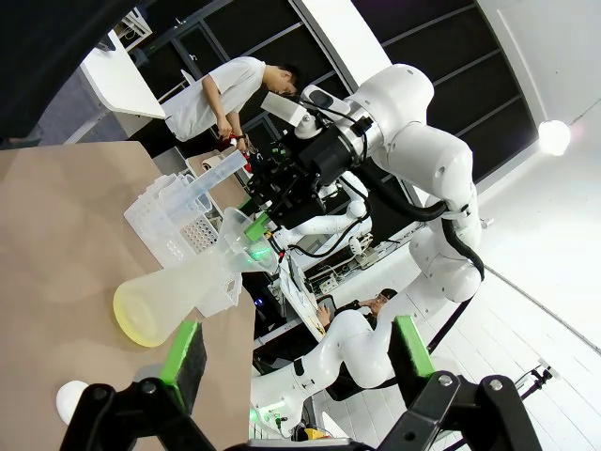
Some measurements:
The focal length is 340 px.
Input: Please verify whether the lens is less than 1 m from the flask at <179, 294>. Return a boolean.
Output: true
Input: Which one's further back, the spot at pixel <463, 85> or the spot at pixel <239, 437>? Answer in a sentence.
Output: Of the spot at pixel <463, 85> and the spot at pixel <239, 437>, the camera is farther from the spot at pixel <463, 85>.
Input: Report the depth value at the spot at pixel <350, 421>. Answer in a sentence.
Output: Along the camera's viewing axis, the spot at pixel <350, 421> is 2.65 m out.
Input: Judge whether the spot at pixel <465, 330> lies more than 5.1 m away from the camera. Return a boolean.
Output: false
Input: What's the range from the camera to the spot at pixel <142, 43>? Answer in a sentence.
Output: Along the camera's viewing axis, the spot at pixel <142, 43> is 3.89 m out.
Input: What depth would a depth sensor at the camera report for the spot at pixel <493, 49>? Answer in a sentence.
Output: The camera depth at the spot at pixel <493, 49> is 4.18 m.
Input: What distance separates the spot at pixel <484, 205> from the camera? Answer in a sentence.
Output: From the lens, the spot at pixel <484, 205> is about 4.43 m away.
